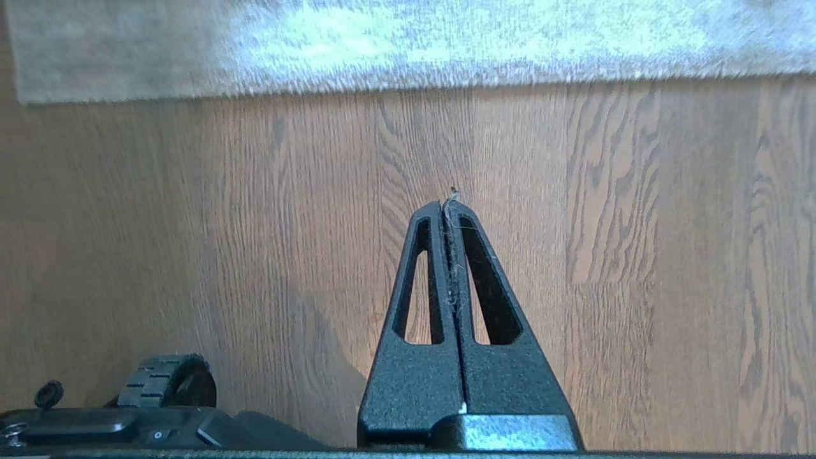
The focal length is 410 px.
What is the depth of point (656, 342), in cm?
55.8
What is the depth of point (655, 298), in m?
0.552
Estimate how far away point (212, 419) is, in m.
0.389
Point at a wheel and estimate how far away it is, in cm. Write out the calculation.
Location: (171, 381)
Opposite edges: (128, 380), (213, 380)
Size in the image = 213 - 128 = 85 px
True size ≈ 10.1 cm
Distance from the camera = focal length × true size / size in the image = 410 × 10.1 / 85 = 48.7 cm
